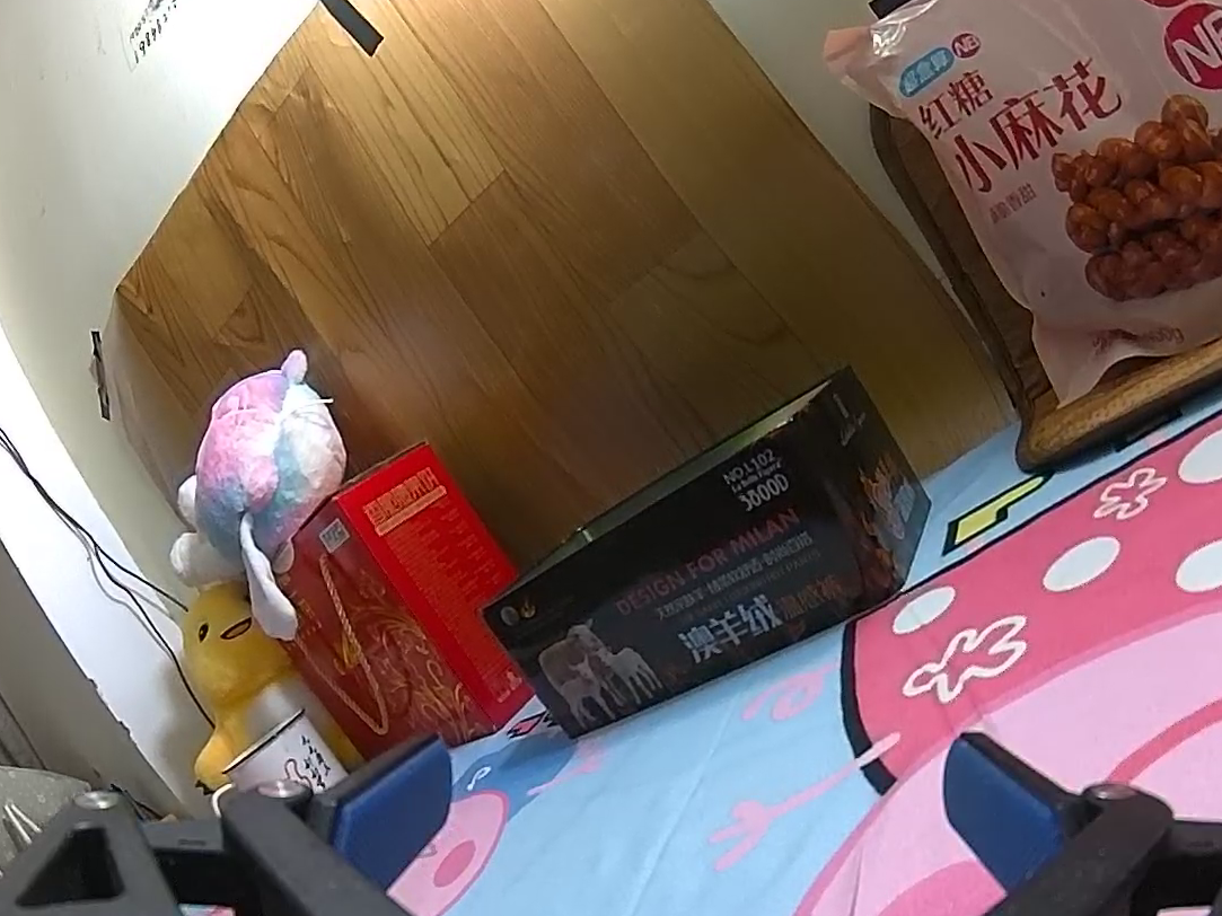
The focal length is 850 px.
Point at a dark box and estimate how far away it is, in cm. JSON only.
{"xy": [785, 530], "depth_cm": 33.4}
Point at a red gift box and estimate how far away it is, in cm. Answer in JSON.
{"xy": [390, 577], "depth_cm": 52.3}
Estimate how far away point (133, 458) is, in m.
0.777
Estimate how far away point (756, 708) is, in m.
0.314
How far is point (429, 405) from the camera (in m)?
0.607
